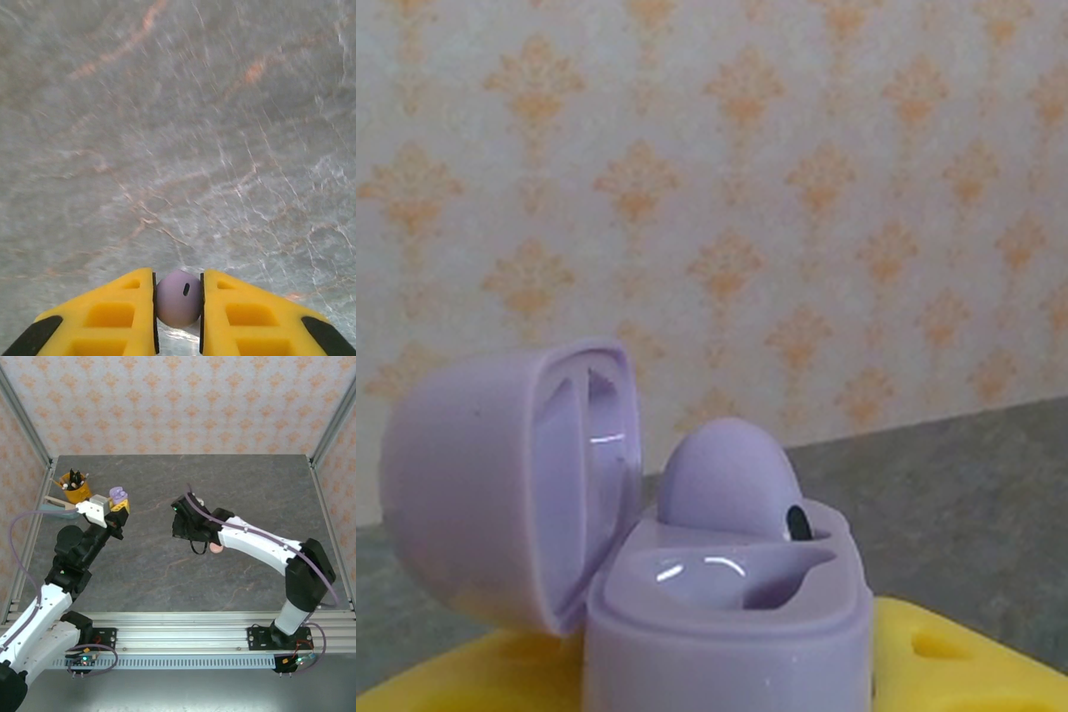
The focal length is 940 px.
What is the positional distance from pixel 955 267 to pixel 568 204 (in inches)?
13.39

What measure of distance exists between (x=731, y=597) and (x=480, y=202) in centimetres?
52.2

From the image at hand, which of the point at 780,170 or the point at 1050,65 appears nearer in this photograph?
the point at 780,170

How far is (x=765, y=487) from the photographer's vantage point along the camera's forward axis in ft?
0.28

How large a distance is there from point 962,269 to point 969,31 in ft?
0.63

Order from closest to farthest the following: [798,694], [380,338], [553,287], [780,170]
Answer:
[798,694] → [380,338] → [553,287] → [780,170]

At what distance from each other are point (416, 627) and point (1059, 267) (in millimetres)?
602

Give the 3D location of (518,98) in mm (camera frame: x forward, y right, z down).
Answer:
(546, -114, -153)

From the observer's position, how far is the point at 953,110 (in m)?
0.70

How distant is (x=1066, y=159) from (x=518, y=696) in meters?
0.79

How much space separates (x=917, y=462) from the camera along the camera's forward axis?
0.76 meters

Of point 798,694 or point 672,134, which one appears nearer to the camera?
point 798,694

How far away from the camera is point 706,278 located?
0.66m

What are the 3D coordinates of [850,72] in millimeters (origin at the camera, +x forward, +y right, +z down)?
(642, 97, -198)

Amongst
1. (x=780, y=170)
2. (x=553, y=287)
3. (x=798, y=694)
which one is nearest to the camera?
(x=798, y=694)

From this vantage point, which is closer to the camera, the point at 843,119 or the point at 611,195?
the point at 611,195

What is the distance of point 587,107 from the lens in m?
0.57

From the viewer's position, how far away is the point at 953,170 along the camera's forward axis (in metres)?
0.72

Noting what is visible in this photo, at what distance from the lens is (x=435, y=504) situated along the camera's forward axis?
0.07 meters

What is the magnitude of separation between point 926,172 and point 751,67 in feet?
0.59

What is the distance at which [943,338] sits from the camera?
79.1cm

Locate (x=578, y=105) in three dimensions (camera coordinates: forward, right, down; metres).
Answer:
(0.565, -0.082, -0.153)

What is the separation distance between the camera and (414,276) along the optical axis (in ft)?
1.84
